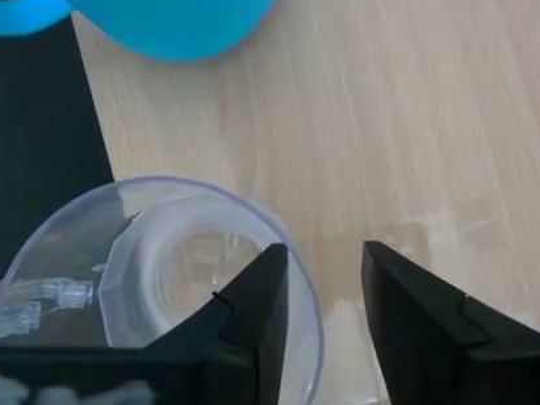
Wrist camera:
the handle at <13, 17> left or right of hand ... left
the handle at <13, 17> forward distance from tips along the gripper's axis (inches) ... 2.6
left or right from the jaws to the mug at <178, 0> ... left
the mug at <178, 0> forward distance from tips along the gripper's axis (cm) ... 3.7
